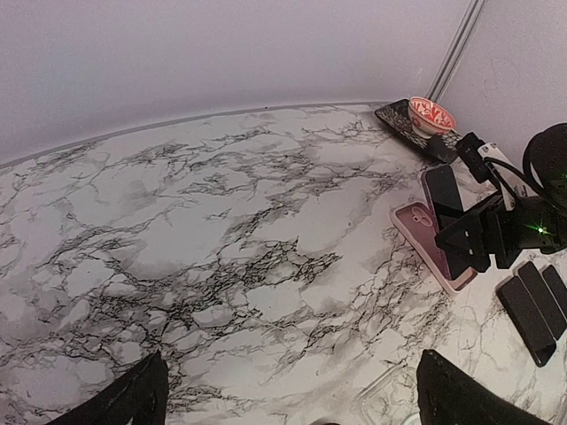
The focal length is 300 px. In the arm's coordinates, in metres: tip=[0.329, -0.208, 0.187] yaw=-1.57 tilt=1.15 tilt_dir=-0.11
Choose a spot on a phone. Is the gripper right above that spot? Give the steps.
Phone: pixel (523, 310)
Spot straight below the gripper: (247, 408)
Offset right in the picture ~ 0.398 m
Offset up in the picture ~ 0.094 m
Picture right, in the arm's axes = (cos(yaw), sin(yaw)) = (cos(-1.57), sin(-1.57)) = (0.001, -1.000)
Picture up, in the arm's axes = (-sin(yaw), cos(yaw)) = (1.000, 0.001)
Move = offset right * picture right + offset up * picture up = 0.398 * (0.001, -1.000) + 0.094 * (1.000, 0.001) = (0.094, -0.398) m
New position = tip + move = (0.329, -0.208) + (0.094, -0.398) = (0.423, -0.606) m
Length of the move = sqrt(0.094**2 + (-0.398)**2) = 0.409 m
Lined up (within 0.02 m)? 0.409 >= 0.02, so no
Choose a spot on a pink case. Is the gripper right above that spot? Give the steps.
Pink case: pixel (412, 219)
Spot straight below the gripper: (247, 408)
Offset right in the picture ~ 0.226 m
Offset up in the picture ~ 0.253 m
Picture right, in the arm's axes = (cos(yaw), sin(yaw)) = (cos(-1.57), sin(-1.57)) = (0.001, -1.000)
Picture up, in the arm's axes = (-sin(yaw), cos(yaw)) = (1.000, 0.001)
Move = offset right * picture right + offset up * picture up = 0.226 * (0.001, -1.000) + 0.253 * (1.000, 0.001) = (0.253, -0.226) m
New position = tip + move = (0.329, -0.208) + (0.253, -0.226) = (0.582, -0.434) m
Length of the move = sqrt(0.253**2 + (-0.226)**2) = 0.339 m
Lined up (within 0.02 m)? 0.339 >= 0.02, so no
